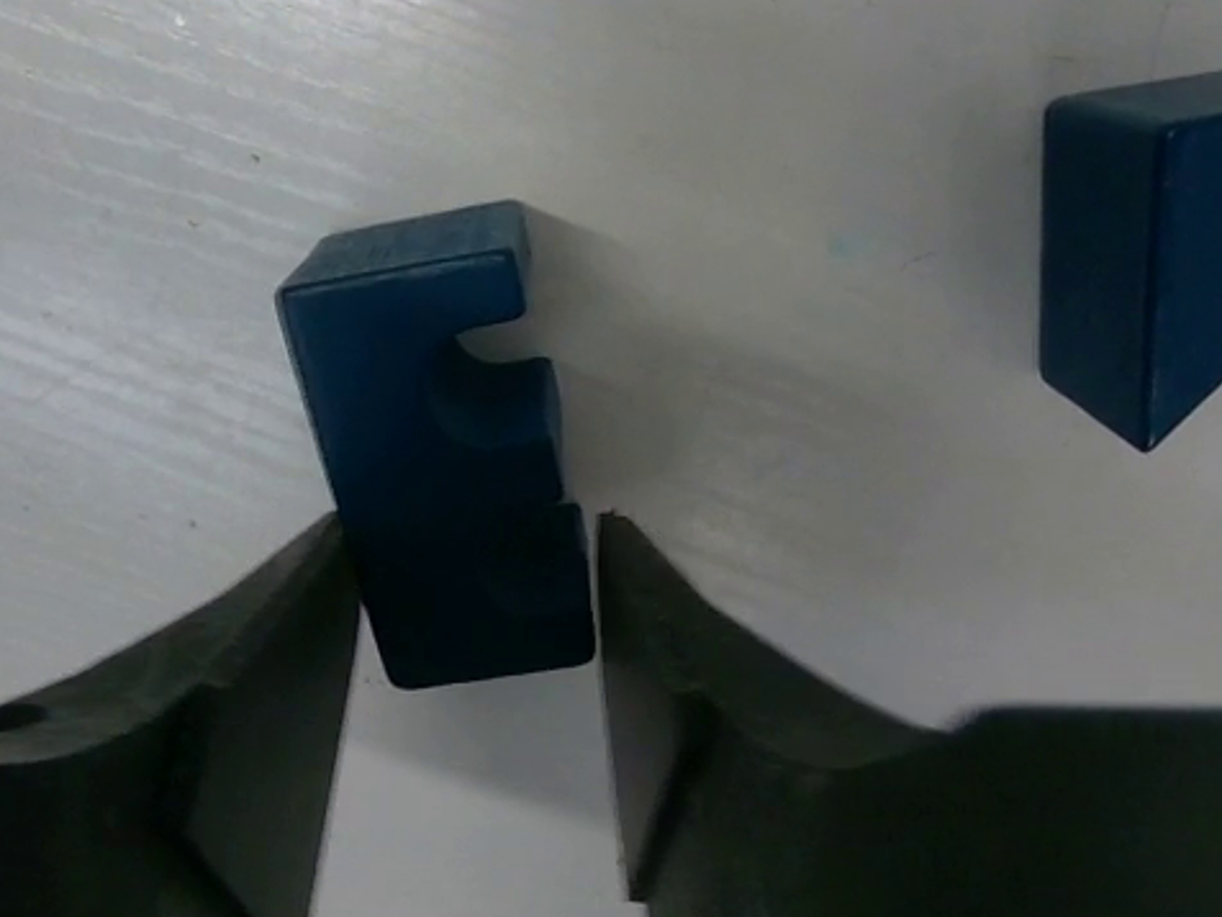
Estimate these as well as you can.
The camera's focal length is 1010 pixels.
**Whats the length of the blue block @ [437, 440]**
approx. 0.063 metres

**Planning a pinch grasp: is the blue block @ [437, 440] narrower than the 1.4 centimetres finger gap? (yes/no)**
no

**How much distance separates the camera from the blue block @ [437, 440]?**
approx. 0.125 metres

